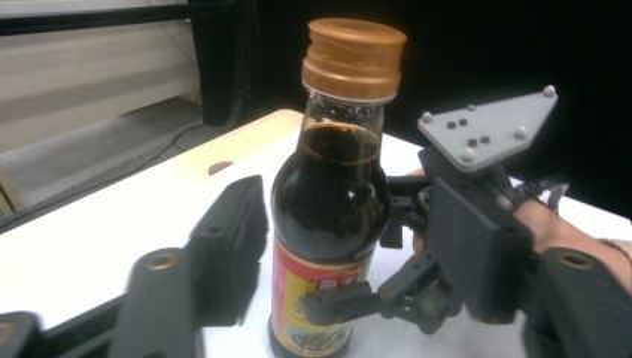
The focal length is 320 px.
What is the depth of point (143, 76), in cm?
151.4
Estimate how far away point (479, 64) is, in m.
0.724
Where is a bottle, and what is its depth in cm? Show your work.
Pixel: (330, 187)
Edges: (272, 184), (388, 195)
Apparent span = sqrt((388 - 272)**2 + (195 - 184)**2) = 117 px
Actual span ~ 6.0 cm
Distance from the camera = focal length * actual span / apparent span = 320 * 6.0 / 117 = 16.4 cm
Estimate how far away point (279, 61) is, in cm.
117.8
